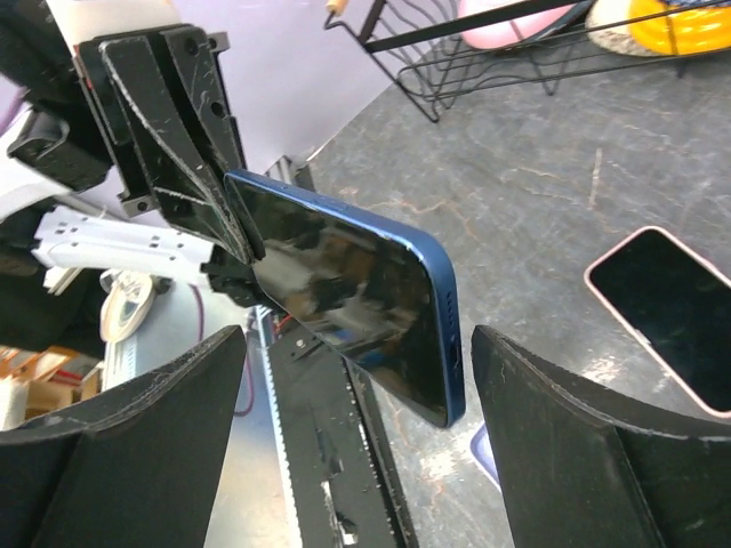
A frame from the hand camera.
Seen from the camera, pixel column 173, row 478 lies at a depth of 9.2 centimetres.
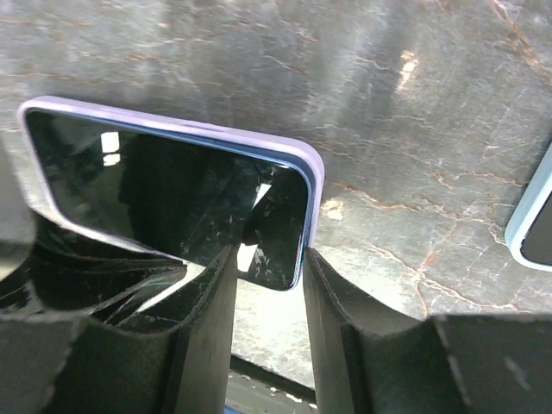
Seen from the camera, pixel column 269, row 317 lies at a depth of 22.2 centimetres.
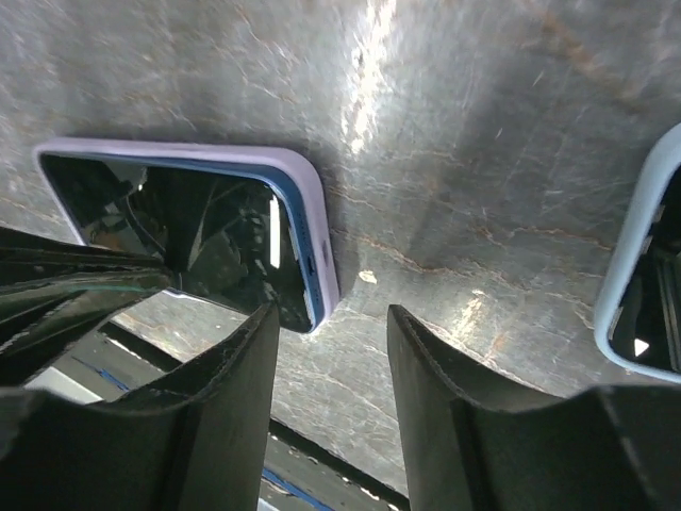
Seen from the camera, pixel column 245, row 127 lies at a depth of 14.7 centimetres.
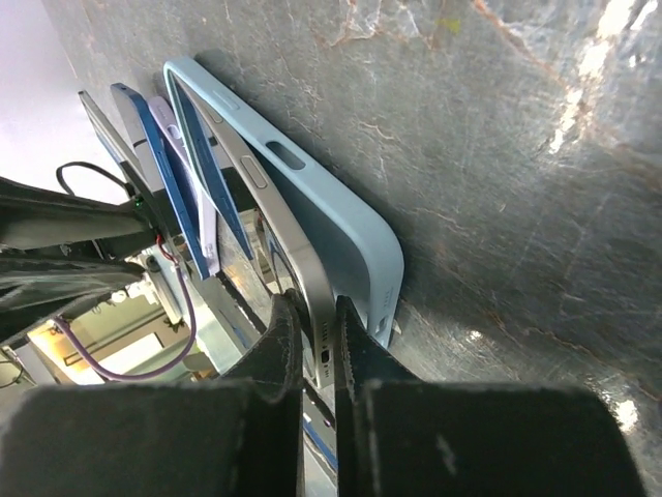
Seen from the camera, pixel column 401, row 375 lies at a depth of 8.1 centimetres.
